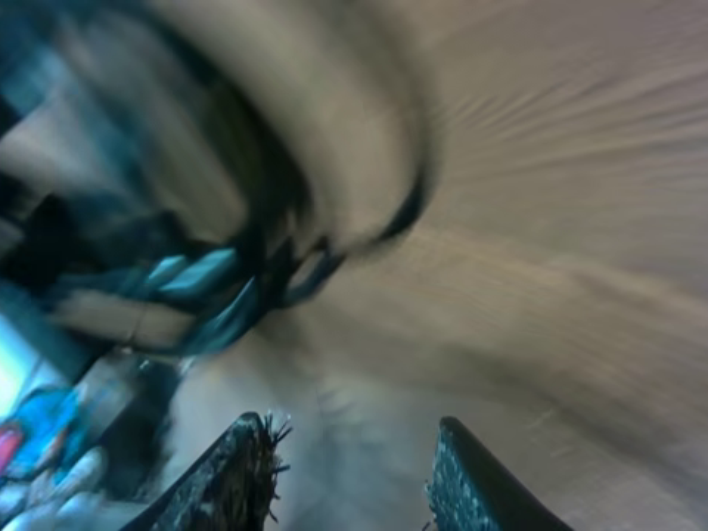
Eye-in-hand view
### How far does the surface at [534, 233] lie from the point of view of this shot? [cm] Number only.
30.4

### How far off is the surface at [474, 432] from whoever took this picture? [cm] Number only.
28.7

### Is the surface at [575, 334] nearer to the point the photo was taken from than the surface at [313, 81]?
Yes.

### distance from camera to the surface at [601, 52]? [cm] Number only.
31.2

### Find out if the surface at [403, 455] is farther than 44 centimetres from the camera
No.

